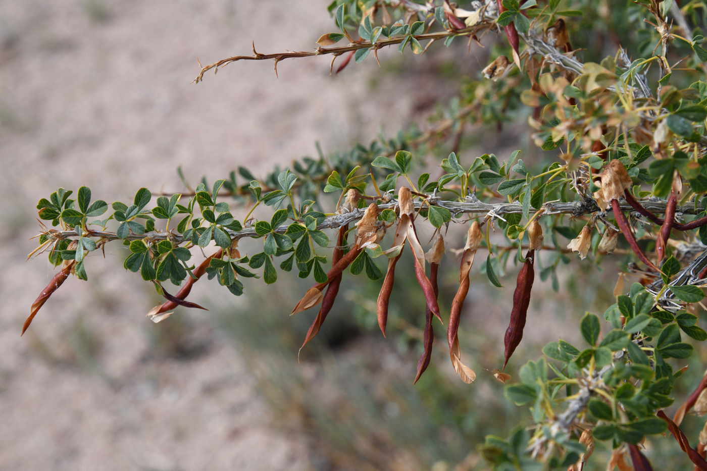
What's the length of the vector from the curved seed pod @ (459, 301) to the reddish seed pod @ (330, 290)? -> 3.4 cm
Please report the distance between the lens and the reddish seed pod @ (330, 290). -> 15.5 cm
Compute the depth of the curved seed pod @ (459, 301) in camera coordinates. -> 15.1 cm
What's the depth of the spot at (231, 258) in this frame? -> 16.0 cm
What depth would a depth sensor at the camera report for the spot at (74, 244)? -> 15.6 cm
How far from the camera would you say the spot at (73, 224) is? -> 15.8 cm
